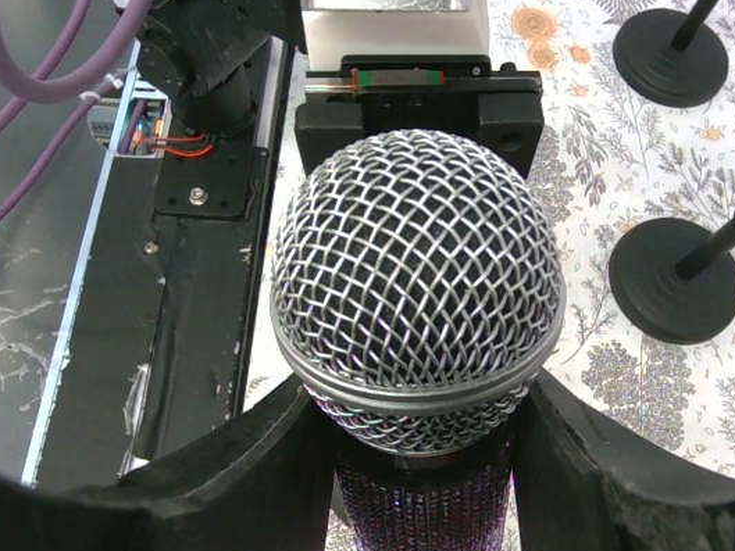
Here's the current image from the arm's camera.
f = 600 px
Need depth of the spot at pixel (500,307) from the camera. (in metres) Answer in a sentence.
It's roughly 0.091 m from the lens.
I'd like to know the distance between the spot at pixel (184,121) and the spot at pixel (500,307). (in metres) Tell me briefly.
Looks like 0.453 m.
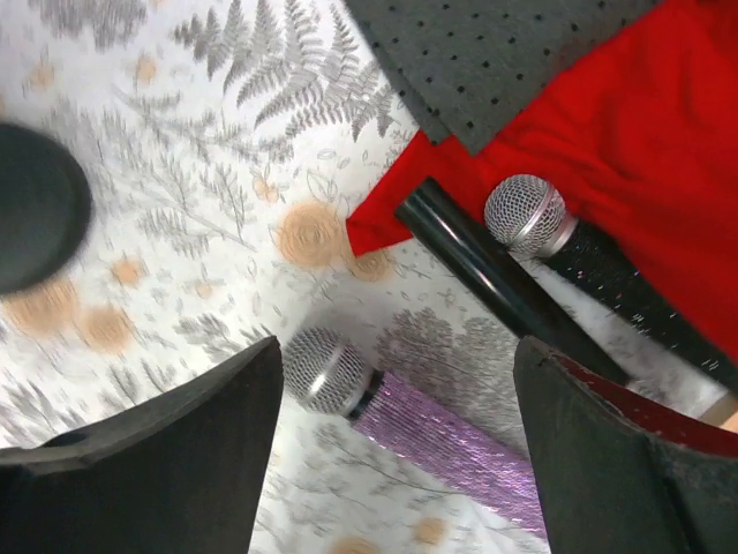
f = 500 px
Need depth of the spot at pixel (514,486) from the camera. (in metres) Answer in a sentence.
It's roughly 0.298 m from the lens.
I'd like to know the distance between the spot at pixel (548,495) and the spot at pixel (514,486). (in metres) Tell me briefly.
Looks like 0.207 m.
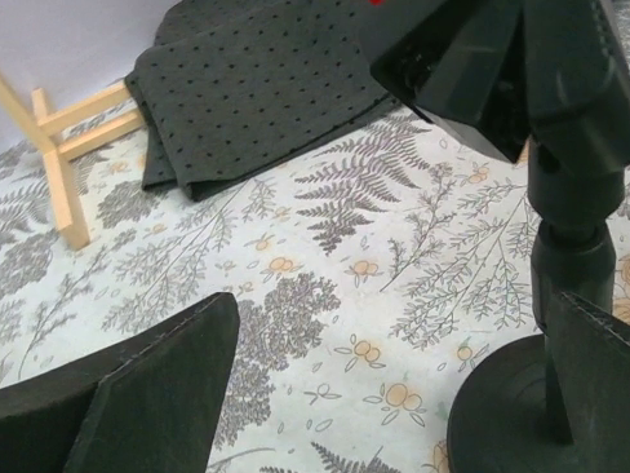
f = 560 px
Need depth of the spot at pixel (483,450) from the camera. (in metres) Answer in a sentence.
It's roughly 0.243 m from the lens.
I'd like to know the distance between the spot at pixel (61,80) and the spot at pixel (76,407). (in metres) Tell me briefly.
Looks like 0.655 m.
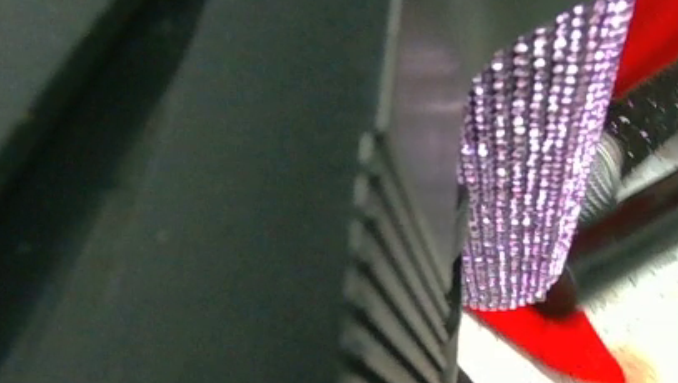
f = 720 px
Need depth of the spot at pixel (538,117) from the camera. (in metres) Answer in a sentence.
It's roughly 0.102 m from the lens.
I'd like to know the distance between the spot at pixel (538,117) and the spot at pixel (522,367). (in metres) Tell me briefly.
Looks like 0.225 m.
